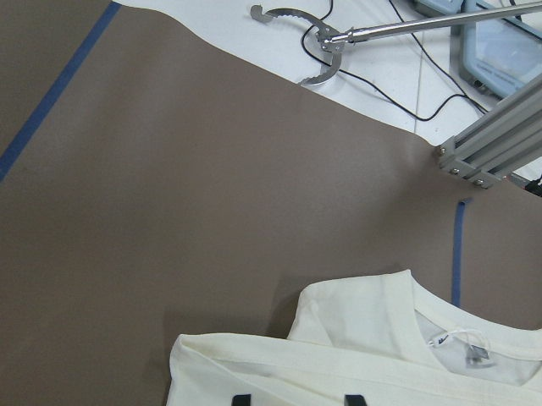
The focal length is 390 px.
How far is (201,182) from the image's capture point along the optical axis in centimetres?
33.4

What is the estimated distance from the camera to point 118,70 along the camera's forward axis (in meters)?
0.350

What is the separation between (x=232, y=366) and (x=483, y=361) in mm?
238

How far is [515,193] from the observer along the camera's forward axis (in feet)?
1.510

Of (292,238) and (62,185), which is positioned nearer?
(62,185)

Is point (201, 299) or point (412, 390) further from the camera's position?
point (412, 390)

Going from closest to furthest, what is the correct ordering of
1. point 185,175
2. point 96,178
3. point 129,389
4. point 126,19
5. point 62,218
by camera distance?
point 129,389 → point 62,218 → point 96,178 → point 185,175 → point 126,19

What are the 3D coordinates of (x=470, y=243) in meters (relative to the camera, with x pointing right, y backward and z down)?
(0.205, -0.407, 0.039)

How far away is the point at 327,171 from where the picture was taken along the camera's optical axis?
0.383 meters

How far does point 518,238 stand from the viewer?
0.434 metres

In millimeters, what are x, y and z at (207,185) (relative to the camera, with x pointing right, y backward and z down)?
(-55, -335, -17)

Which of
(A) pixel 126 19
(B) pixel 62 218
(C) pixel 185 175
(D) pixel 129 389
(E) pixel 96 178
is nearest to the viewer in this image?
(D) pixel 129 389

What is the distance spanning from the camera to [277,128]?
38.4cm

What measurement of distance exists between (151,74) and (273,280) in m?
0.217

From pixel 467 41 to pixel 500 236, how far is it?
44.5 cm

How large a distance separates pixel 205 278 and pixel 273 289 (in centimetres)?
5.6

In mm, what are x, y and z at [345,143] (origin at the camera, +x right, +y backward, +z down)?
(76, -404, -64)

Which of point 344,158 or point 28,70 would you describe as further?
point 344,158

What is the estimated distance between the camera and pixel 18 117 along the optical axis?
30.5 centimetres

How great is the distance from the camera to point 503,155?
39.1 cm

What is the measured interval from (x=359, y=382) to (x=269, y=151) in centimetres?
21.1

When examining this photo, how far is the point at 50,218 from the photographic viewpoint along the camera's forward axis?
0.284 metres

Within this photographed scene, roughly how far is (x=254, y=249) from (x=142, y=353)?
0.373 feet
